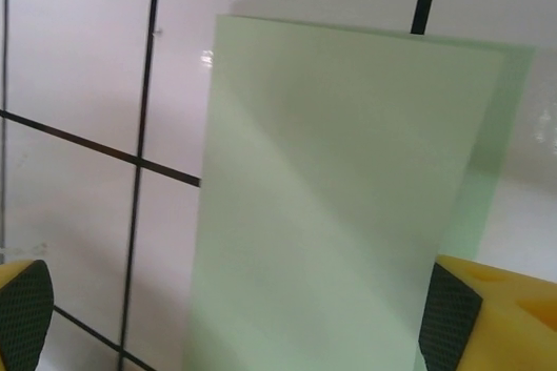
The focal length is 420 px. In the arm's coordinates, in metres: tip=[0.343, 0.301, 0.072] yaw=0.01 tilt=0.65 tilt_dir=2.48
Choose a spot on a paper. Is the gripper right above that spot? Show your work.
Paper: at (336, 206)
Where the gripper would land: (316, 211)
Error right in the image ~ 0.007 m
Error up in the image ~ 0.002 m
Image right, in the arm's axes = (cos(yaw), sin(yaw)) = (cos(0.01), sin(0.01)) = (1.000, 0.010)
Image up, in the arm's axes = (-sin(yaw), cos(yaw)) = (-0.010, 1.000)
Move = error right * image right + error up * image up = 0.007 * (1.000, 0.010) + 0.002 * (-0.010, 1.000) = (0.007, 0.002) m
Target = tip + move = (0.343, 0.301) + (0.007, 0.002) = (0.350, 0.303) m
Distance to move = sqrt(0.007**2 + 0.002**2) = 0.007 m
Lined up (within 0.02 m)? 0.007 < 0.02, so yes
